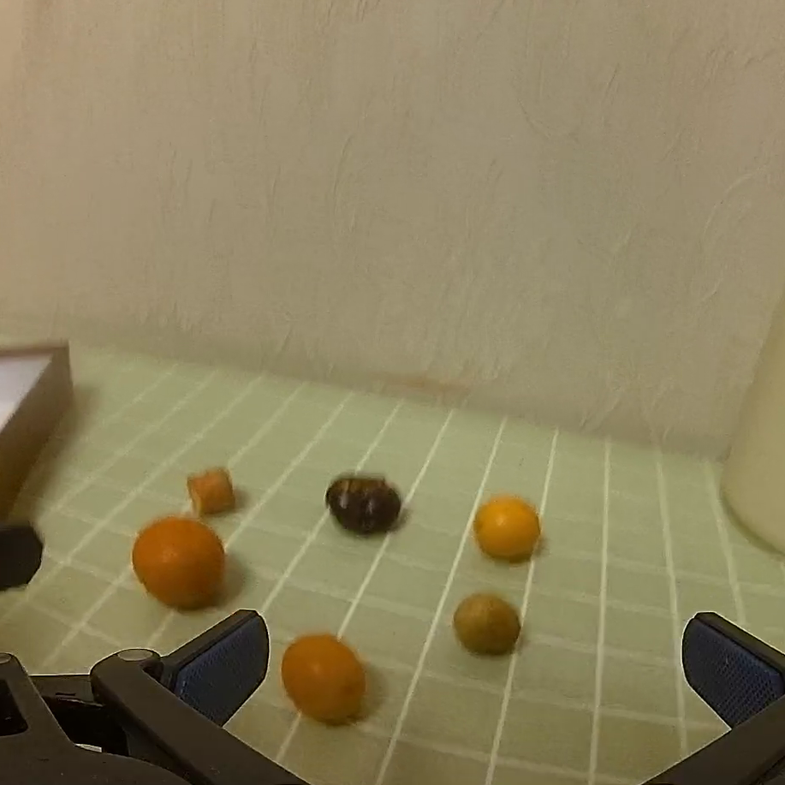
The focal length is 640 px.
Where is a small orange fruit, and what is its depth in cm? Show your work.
Position in the image: (508, 530)
Opposite edges: (473, 528), (540, 528)
Apparent size = 540 − 473 = 67 px
Actual size ≈ 3.4 cm
Distance from the camera = focal length × actual size / apparent size = 640 × 3.4 / 67 = 32.5 cm
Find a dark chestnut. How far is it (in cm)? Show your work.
Position in the image: (365, 503)
Opposite edges: (325, 499), (401, 510)
Apparent size = √((401 − 325)² + (510 − 499)²) = 77 px
Actual size ≈ 4.0 cm
Distance from the camera = focal length × actual size / apparent size = 640 × 4.0 / 77 = 33.2 cm
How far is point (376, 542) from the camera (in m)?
0.329
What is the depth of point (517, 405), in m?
0.490
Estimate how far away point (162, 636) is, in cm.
25.0
